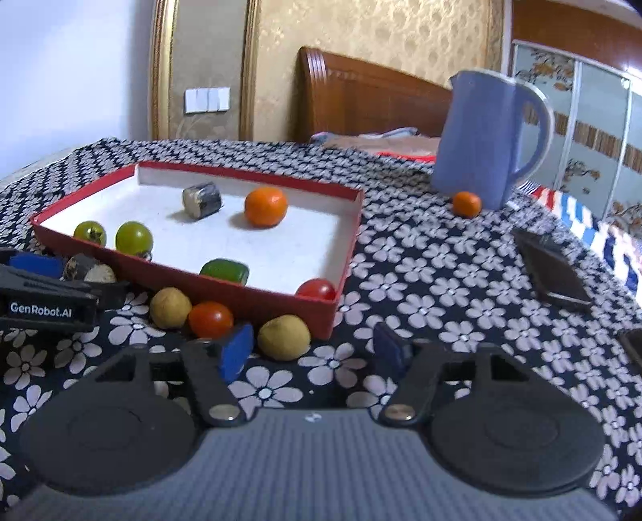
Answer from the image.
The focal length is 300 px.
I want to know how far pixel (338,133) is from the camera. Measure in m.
about 1.292 metres

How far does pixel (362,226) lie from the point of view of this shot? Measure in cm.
about 31.6 centimetres

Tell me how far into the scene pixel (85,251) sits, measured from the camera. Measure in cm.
about 18.9 centimetres

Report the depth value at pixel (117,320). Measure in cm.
about 16.2 centimetres

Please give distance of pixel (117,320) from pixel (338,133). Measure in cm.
about 130.1 centimetres

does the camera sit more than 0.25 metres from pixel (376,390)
no

